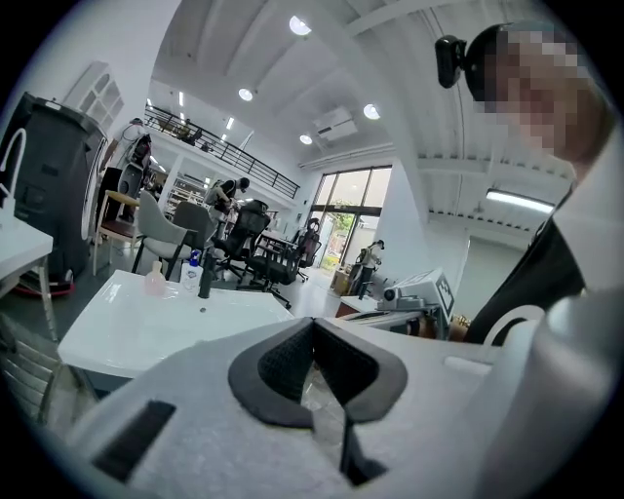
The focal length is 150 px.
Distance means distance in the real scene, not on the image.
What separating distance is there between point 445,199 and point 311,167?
5981mm

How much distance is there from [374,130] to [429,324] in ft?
19.35

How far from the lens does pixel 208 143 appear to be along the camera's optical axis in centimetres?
418.2

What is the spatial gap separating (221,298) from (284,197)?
694.7cm

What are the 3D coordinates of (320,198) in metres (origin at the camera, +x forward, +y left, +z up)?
(6.632, -0.370, 2.269)

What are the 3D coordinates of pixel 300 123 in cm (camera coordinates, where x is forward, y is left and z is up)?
(477.4, 45.3, 488.2)

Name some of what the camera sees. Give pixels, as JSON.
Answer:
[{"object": "pink bottle", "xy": [155, 283]}]

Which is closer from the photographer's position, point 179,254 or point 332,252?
point 179,254

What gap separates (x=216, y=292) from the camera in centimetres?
55.6

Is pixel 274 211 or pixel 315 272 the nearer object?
pixel 315 272

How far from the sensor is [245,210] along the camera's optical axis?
1.75 m

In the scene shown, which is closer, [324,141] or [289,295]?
[289,295]

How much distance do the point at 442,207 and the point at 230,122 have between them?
25.022 ft

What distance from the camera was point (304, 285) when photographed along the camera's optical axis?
339.9 centimetres

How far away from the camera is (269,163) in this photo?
5993 millimetres

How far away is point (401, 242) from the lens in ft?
11.74

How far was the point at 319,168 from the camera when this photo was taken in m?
6.66

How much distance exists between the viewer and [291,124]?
493.2 cm
